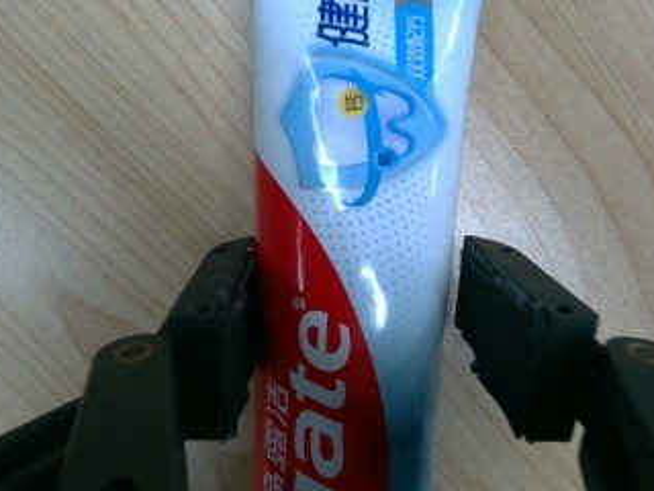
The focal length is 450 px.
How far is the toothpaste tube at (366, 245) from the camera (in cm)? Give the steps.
Real size: about 3.4 cm
Opposite edges: (258, 245), (450, 245)
Apparent size = 450 - 258 = 192 px
Distance from the camera = focal length * real size / apparent size = 450 * 3.4 / 192 = 8.0 cm
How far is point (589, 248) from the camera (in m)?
0.115
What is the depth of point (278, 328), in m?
0.075
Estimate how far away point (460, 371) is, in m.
0.117
